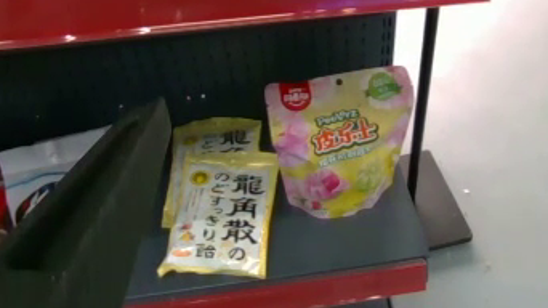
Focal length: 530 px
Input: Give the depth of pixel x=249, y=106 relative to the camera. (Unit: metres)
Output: 0.850m
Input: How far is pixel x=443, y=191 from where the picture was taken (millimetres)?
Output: 1314mm
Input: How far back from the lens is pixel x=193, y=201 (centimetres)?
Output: 73.0cm
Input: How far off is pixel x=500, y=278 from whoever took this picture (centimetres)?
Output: 118.3cm
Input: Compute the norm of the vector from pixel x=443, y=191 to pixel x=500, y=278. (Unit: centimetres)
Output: 24.9cm
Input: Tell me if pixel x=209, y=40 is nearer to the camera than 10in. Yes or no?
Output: no
